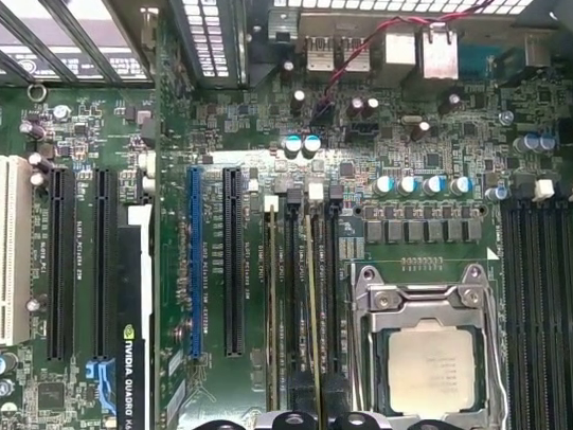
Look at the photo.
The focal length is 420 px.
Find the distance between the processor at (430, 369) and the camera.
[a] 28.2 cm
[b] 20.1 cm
b
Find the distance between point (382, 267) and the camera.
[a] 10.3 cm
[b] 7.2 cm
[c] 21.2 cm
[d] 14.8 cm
c
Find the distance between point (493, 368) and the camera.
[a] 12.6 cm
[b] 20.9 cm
b
